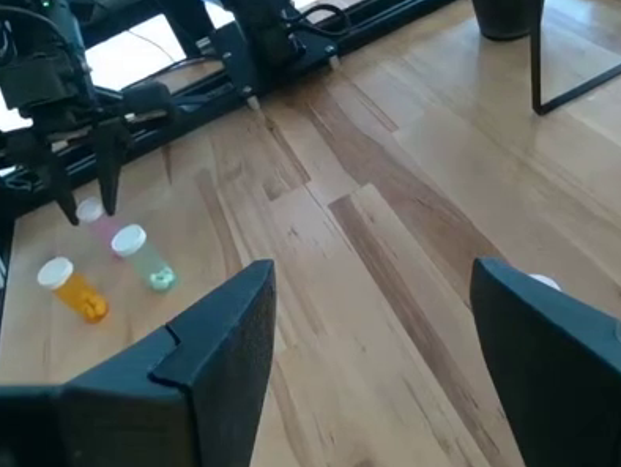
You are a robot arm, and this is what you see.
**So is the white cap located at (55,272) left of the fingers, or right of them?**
Left

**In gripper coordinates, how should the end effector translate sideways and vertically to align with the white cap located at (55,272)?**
Left: 0.232 metres, down: 0.146 metres

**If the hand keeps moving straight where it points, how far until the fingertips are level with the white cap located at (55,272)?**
0.260 metres

